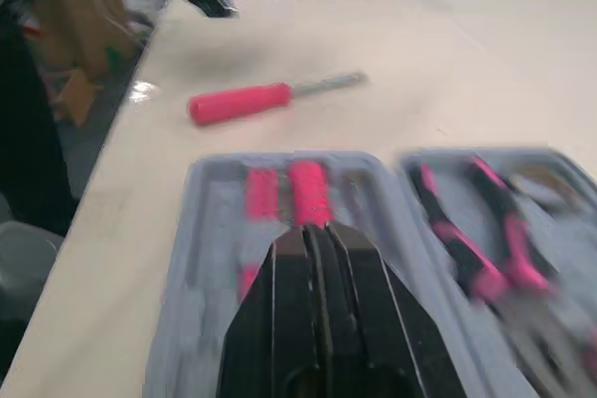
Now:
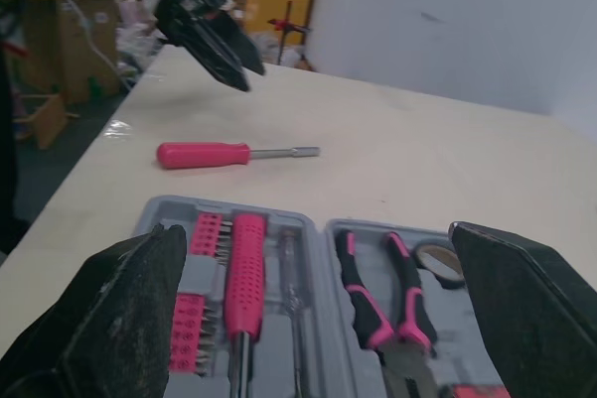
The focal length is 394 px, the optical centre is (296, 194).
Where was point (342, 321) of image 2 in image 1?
[438, 271]
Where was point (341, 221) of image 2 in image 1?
[412, 154]
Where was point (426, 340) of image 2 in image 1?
[542, 280]
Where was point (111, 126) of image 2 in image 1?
[136, 89]
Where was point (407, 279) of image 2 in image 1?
[503, 209]
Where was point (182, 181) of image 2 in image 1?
[222, 136]
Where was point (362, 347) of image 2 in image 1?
[468, 299]
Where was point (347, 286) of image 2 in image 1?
[435, 229]
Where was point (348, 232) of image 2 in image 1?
[421, 165]
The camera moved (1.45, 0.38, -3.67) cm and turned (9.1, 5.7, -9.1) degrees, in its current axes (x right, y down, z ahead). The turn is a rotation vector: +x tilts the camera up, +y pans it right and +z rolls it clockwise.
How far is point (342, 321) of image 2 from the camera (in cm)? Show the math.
Match in image 1: (438, 271)
Lens distortion: small
With the camera's turn undone = (438, 271) rotated by (-9.1, -5.7, 9.1) degrees = (382, 354)
Parallax in x = 382 - 342 = 40 px
Pixels from centre = 382 - 296 = 86 px
Depth = (focal length * move right - pixels from centre * move ahead) / parallax = (394 * 1.45 - 86 * (-3.67)) / 40 = (571.3 - (-315.62)) / 40 = 886.92 / 40 = 22.2 cm
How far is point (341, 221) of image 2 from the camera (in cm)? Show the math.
Match in image 1: (412, 154)
Lens distortion: small
With the camera's turn undone = (412, 154) rotated by (-9.1, -5.7, 9.1) degrees = (370, 232)
Parallax in x = 370 - 341 = 29 px
Pixels from centre = 370 - 296 = 74 px
Depth = (focal length * move right - pixels from centre * move ahead) / parallax = (394 * 1.45 - 74 * (-3.67)) / 29 = (571.3 - (-271.58)) / 29 = 842.88 / 29 = 29.1 cm
